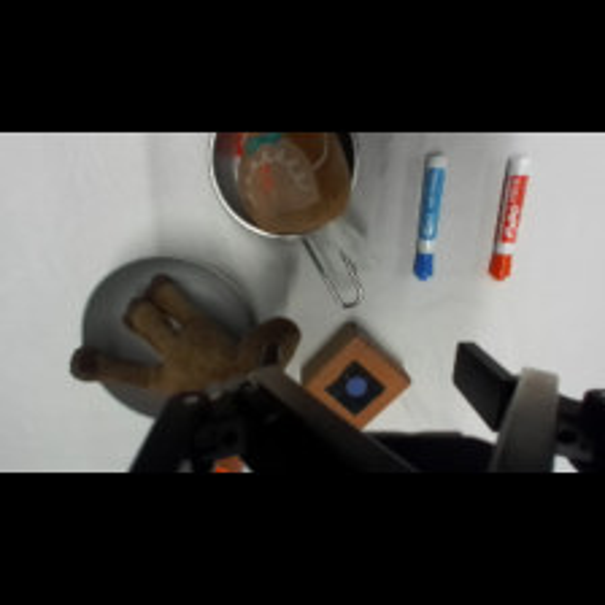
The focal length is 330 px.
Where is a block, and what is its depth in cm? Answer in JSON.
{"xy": [352, 374], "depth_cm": 35.8}
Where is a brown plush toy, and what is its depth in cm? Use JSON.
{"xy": [198, 355], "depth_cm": 29.0}
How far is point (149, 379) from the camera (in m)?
0.339
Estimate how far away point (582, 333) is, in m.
0.386
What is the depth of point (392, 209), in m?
0.347
